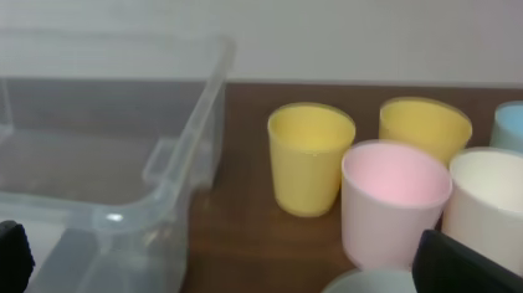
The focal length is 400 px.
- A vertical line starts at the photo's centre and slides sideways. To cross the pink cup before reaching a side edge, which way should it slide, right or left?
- right
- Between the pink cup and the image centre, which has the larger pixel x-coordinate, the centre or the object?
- the object
